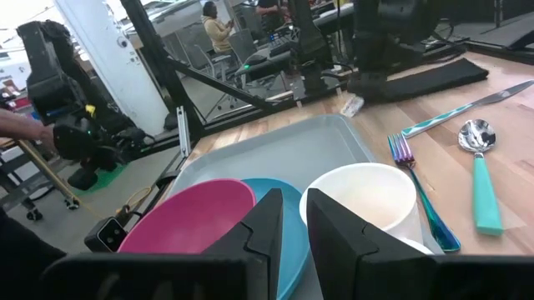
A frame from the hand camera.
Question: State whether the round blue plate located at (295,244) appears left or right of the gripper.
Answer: right

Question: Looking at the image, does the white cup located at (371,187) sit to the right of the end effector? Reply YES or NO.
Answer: YES

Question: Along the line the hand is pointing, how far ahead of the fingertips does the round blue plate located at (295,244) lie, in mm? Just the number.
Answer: 151

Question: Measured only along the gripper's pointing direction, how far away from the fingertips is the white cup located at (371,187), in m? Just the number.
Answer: 0.116

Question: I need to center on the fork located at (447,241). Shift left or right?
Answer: right

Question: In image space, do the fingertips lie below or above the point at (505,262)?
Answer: above

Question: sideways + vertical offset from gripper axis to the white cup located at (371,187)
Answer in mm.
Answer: right: 81; down: 59

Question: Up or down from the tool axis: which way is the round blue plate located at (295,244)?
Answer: down

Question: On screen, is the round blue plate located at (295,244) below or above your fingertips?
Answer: below

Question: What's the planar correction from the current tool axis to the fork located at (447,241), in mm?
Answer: right: 159; down: 112

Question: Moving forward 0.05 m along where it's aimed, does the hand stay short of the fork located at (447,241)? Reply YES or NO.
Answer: YES

